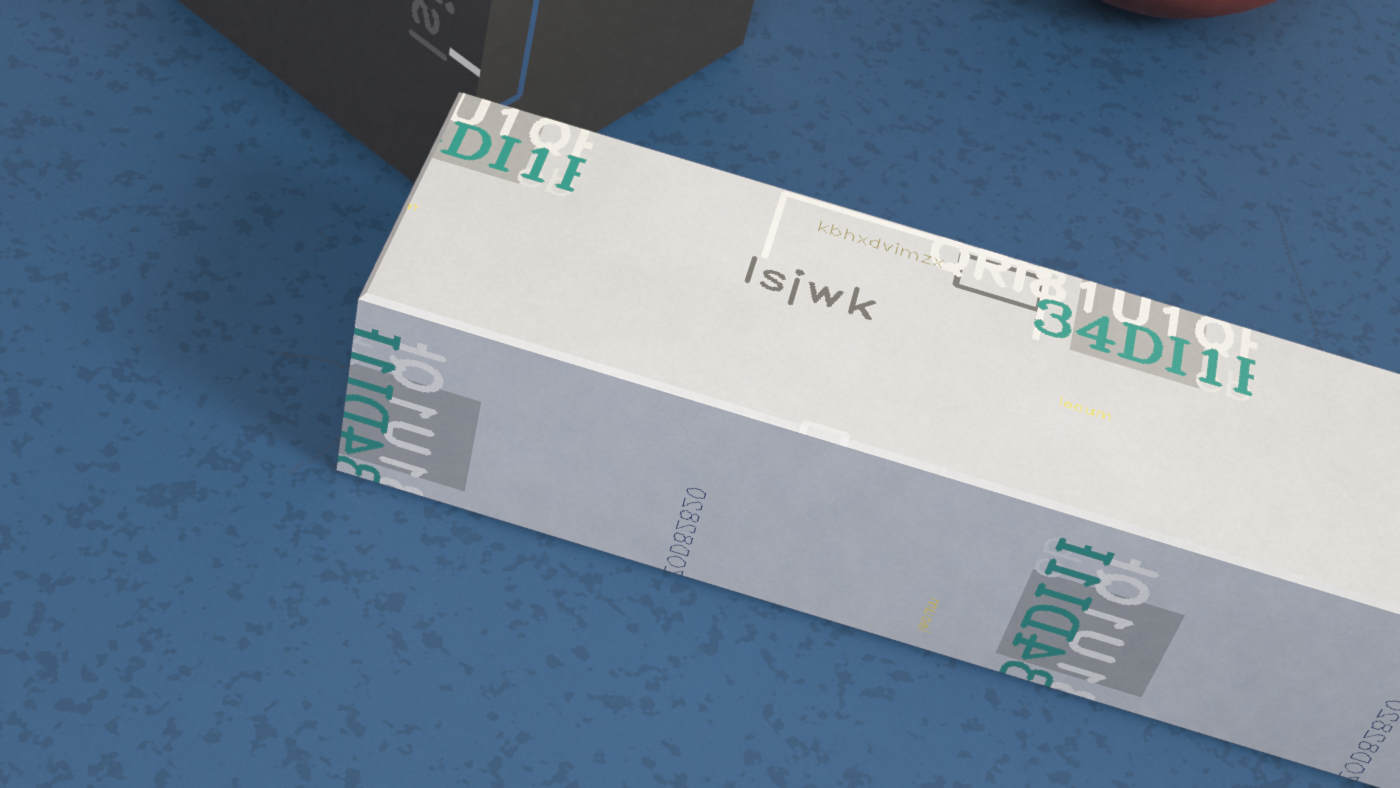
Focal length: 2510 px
Does the spot at (611,418) appear closer to the camera than the spot at (1301,180) in this picture? Return a boolean. True
Does the spot at (343,286) appear closer to the camera than the spot at (891,435) in this picture? Return a boolean. False
How much is the distance from the spot at (343,286) to the spot at (1301,180) in m? Round it. Tell me briefly. About 0.18 metres, straight-line.
How far away does the spot at (281,556) sit from the point where this was shot in m? Round it. Tell me briefly. 0.35 metres.
Report the depth value at the spot at (609,292). (in m) Round it. Answer in a sentence. Its depth is about 0.35 metres.
how far away is the spot at (1117,780) from the camera in this shot
(in m) Round it. Tell me briefly. Close to 0.35 metres.
